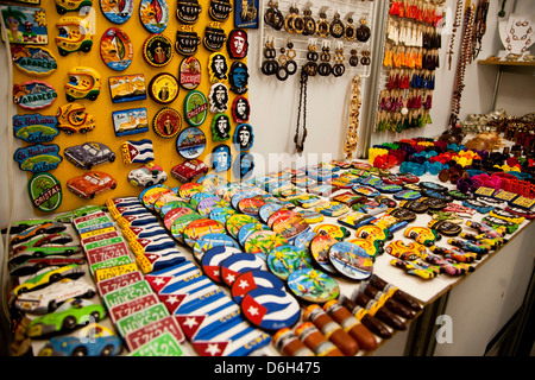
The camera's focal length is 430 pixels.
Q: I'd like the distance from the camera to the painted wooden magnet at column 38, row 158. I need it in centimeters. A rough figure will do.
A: 71 centimeters
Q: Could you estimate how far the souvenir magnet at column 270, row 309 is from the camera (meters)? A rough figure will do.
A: 0.55 meters
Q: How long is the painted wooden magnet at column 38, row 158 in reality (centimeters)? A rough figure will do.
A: 8 centimeters
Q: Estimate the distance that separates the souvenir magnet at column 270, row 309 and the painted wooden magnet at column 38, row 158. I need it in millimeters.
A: 461 millimeters
